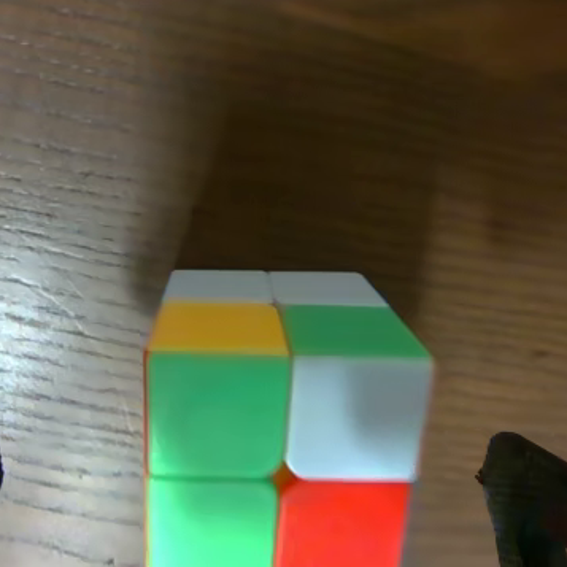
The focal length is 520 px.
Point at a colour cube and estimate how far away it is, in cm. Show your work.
Position in the image: (289, 362)
Opposite edges: (146, 418), (424, 418)
Size in the image = 424 - 146 = 278 px
Actual size ≈ 4.8 cm
Distance = focal length × actual size / size in the image = 520 × 4.8 / 278 = 9.0 cm
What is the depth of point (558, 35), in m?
0.119
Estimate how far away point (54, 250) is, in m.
0.132
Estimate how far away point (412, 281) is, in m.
0.136
